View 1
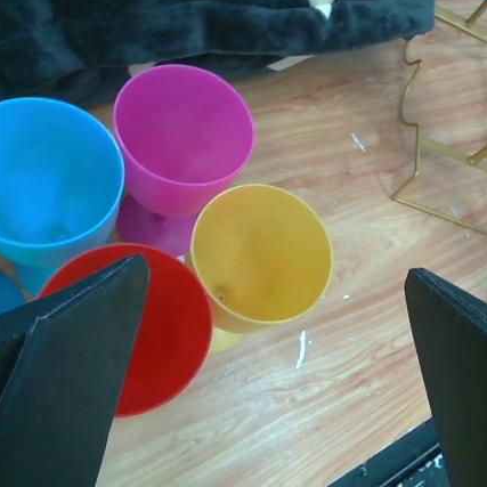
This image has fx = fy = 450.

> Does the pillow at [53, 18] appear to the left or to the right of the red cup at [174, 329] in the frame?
left
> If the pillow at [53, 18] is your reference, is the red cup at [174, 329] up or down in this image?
down
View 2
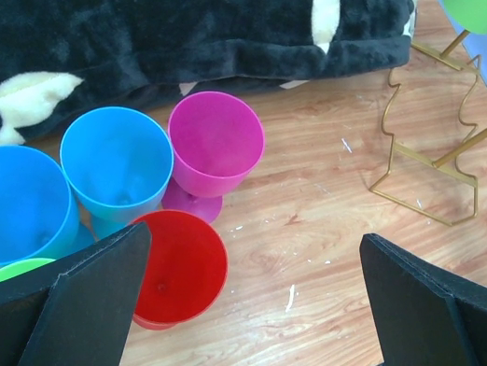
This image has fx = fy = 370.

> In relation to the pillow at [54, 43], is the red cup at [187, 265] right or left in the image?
right
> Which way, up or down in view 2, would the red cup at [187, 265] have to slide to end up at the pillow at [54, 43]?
up
